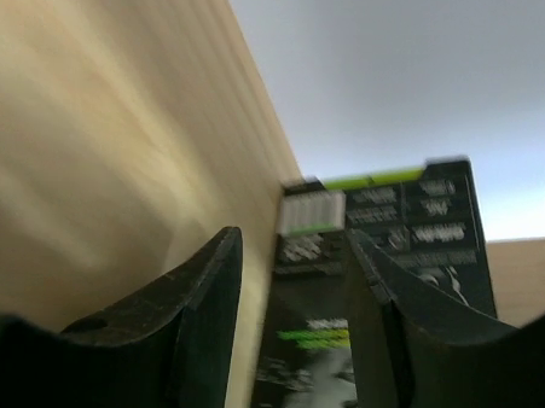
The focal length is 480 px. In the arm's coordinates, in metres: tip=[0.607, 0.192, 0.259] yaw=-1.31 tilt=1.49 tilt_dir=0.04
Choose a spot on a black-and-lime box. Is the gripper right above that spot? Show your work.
Black-and-lime box: pixel (416, 231)
Spot straight below the gripper: (197, 238)
Gap right in the image: about 0.069 m
Gap up in the image: about 0.019 m
Image right, in the arm's axes = (cos(yaw), sin(yaw)) = (cos(-1.31), sin(-1.31)) = (0.258, -0.966)
Image up, in the arm's axes = (-sin(yaw), cos(yaw)) = (0.966, 0.258)
Move = gap right * image right + gap up * image up = 0.069 * (0.258, -0.966) + 0.019 * (0.966, 0.258) = (0.036, -0.062) m
Goal = tip + move = (0.607, 0.192) + (0.036, -0.062) = (0.643, 0.130) m
Length of the move = sqrt(0.036^2 + (-0.062)^2) = 0.072 m
Lined up (within 0.02 m)? 0.072 >= 0.02, so no
